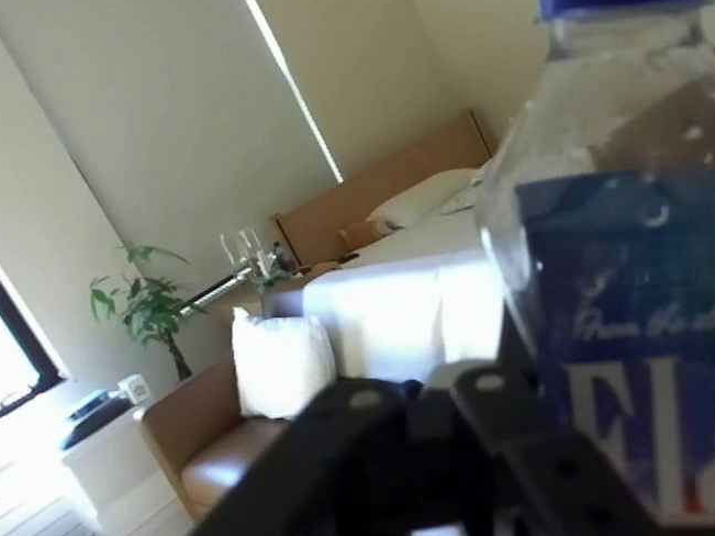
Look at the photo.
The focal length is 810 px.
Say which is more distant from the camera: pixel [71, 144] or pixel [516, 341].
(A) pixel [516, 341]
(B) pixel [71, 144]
B
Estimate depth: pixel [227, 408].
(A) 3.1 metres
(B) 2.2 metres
A
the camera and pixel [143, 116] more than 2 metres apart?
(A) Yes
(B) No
A
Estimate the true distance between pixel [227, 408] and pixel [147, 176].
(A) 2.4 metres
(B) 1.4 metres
B
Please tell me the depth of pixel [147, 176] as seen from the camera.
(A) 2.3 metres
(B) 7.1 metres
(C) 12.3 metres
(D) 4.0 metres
D
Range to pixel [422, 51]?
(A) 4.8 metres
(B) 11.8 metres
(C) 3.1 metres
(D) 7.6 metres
A
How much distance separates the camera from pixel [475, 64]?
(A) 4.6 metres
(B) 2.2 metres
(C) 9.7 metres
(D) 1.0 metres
A
